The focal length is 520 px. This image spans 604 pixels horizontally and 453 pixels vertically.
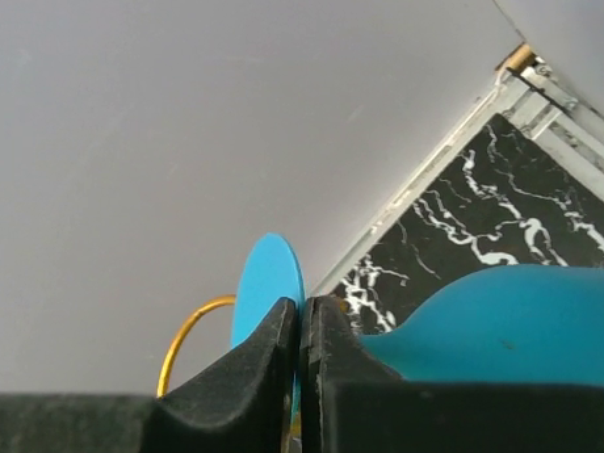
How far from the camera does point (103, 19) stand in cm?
36.2

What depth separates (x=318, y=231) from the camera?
0.598 metres

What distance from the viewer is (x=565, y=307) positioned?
17.7 cm

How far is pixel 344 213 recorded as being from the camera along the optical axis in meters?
0.596

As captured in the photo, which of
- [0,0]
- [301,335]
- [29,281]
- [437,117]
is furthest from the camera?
[437,117]

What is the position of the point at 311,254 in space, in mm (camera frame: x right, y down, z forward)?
(12, 33, 617)

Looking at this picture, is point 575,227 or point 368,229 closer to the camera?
point 575,227

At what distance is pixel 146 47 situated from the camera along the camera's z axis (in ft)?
1.271

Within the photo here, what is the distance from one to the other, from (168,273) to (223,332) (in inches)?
5.36

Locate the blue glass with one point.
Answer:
(540,338)

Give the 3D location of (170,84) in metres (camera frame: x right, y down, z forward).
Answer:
(-0.103, -0.111, 0.414)

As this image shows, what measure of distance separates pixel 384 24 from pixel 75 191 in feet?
0.981

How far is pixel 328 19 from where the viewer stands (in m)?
0.427

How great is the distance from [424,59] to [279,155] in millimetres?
167

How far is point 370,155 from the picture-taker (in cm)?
55.2

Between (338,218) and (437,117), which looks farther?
(338,218)

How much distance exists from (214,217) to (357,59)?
20.4 cm

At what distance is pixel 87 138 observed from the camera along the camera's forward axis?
1.367ft
